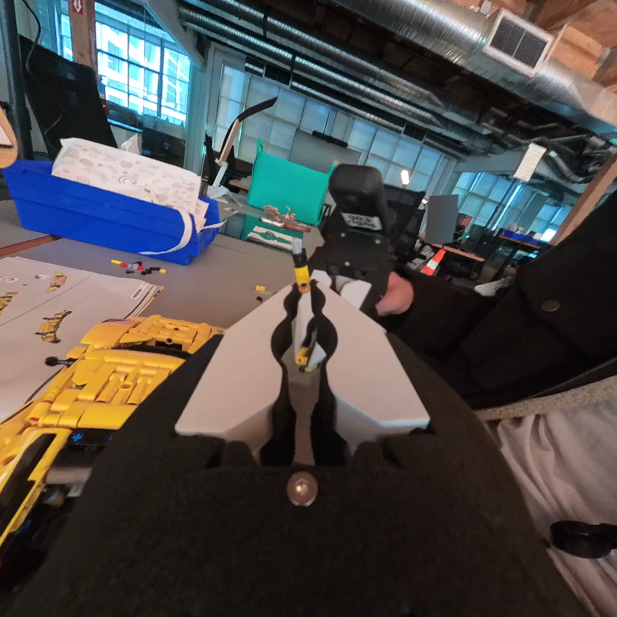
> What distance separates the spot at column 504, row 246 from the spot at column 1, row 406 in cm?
approx. 516 centimetres
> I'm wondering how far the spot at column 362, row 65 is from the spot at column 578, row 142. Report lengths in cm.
approx. 384 centimetres
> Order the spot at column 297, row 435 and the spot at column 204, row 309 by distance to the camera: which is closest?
the spot at column 297, row 435
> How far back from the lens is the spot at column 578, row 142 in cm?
approx. 432 centimetres
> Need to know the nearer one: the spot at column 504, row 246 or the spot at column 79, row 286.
the spot at column 79, row 286
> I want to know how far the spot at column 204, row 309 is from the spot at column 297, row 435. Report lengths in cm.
approx. 24 centimetres
